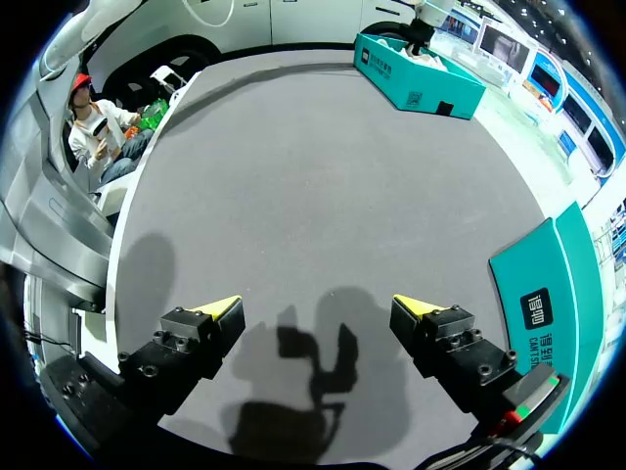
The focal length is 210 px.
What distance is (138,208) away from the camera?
0.286 m

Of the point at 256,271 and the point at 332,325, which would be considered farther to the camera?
the point at 256,271

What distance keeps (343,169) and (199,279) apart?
269mm

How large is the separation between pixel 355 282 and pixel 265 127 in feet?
1.100

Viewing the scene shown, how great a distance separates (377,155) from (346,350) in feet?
1.019

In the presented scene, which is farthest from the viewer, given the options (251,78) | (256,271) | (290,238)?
(251,78)

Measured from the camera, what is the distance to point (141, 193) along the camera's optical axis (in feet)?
0.992

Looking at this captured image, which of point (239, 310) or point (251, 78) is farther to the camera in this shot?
point (251, 78)

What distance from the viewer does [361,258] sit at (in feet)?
0.830

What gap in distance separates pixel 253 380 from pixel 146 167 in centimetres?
46.2

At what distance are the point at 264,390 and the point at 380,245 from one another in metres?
0.231

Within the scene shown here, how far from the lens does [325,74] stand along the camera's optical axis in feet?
1.740

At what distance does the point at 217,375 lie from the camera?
0.577 feet

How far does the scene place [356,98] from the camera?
0.450 m

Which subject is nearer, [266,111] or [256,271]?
[256,271]

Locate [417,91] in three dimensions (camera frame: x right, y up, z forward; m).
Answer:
(0.248, 0.326, 0.382)

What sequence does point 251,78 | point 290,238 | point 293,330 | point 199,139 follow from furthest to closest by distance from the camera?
1. point 251,78
2. point 199,139
3. point 290,238
4. point 293,330

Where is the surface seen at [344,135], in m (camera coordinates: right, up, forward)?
(0.057, 0.172, 0.368)

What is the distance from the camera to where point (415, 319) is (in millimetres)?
81

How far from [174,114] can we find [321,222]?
0.564 metres

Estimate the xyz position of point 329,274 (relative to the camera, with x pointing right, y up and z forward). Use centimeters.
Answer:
(1.7, -5.8, 24.3)

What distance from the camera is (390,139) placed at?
36.9 cm

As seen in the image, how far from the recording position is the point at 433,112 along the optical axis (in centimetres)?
43.8
